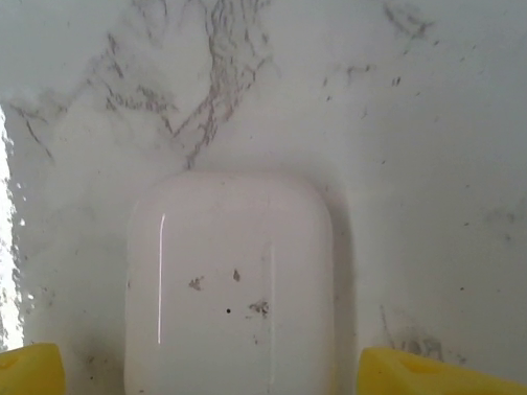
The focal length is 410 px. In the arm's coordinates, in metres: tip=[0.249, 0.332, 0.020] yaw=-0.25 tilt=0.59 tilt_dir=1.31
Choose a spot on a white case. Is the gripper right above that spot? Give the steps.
White case: at (229, 308)
Going straight down, the gripper lands at: (214, 359)
Gap right in the picture ≈ 0.003 m
Gap up in the picture ≈ 0.013 m
Picture right, in the arm's axes = (cos(yaw), sin(yaw)) = (cos(-0.25), sin(-0.25)) = (0.969, -0.247)
Picture up, in the arm's axes = (-sin(yaw), cos(yaw)) = (0.247, 0.969)
Move = gap right × picture right + gap up × picture up = 0.003 × (0.969, -0.247) + 0.013 × (0.247, 0.969) = (0.006, 0.012) m
Target = tip + move = (0.249, 0.332) + (0.006, 0.012) = (0.255, 0.344) m
Length of the move = √(0.006² + 0.012²) = 0.013 m
Lined up (within 0.02 m)? 0.013 < 0.02, so yes
